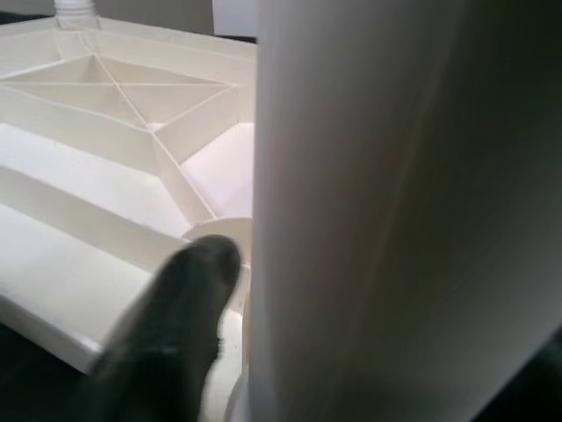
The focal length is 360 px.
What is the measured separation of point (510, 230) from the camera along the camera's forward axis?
2.06 inches

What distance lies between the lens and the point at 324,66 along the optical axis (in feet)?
0.173

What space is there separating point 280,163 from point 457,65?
0.101 ft

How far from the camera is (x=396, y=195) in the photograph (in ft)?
0.174

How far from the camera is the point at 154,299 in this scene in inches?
2.58

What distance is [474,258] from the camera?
0.055 meters

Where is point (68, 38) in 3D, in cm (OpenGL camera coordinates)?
(-25.1, 19.8, -41.8)

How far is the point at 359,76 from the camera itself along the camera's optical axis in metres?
0.050

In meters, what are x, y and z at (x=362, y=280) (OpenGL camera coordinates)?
(0.014, -0.013, -0.061)

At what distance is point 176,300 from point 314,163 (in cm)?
3.6

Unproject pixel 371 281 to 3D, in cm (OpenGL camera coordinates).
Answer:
(1.5, -1.3, -6.0)

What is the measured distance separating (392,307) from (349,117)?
3.3 cm

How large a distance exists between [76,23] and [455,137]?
19.55 inches

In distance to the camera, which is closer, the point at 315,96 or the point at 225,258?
the point at 315,96

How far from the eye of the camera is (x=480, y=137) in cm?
4.6

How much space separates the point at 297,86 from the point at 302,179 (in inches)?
0.60

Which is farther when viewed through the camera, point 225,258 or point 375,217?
point 225,258

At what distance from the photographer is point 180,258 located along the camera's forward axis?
0.257ft

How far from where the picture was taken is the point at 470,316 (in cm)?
6.2
